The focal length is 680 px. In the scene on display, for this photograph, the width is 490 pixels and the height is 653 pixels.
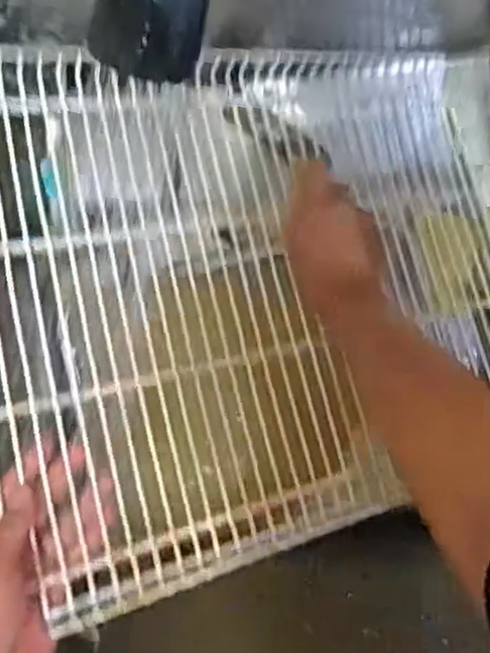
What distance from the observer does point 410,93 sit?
675 mm

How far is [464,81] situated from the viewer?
692mm

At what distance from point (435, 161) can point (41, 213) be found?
1.273 ft

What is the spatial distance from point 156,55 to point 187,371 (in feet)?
0.926

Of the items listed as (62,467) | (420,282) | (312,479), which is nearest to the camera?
(62,467)

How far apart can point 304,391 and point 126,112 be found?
0.896 feet

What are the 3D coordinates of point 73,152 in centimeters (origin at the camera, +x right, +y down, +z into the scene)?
(-13.5, -13.8, 53.5)

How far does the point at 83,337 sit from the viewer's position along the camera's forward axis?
0.513 m

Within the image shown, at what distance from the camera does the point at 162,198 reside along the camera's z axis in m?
0.554

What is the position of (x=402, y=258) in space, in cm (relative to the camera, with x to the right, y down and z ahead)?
(14.9, -6.4, 62.8)

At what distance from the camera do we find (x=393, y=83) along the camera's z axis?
0.670 metres

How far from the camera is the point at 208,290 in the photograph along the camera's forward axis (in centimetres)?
55.5

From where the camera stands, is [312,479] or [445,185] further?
[445,185]

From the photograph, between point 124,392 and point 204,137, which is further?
point 204,137

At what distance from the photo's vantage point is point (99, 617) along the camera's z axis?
1.527 feet

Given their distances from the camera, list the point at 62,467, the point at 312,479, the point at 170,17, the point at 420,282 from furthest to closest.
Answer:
the point at 420,282
the point at 312,479
the point at 62,467
the point at 170,17

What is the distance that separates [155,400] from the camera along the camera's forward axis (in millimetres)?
520

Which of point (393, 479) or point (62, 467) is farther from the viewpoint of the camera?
point (393, 479)

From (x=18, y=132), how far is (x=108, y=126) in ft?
0.226

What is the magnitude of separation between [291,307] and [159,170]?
6.27 inches

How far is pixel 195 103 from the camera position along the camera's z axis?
1.905 ft

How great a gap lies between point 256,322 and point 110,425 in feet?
0.461

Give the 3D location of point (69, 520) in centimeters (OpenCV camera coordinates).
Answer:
(-11.8, 13.0, 48.6)
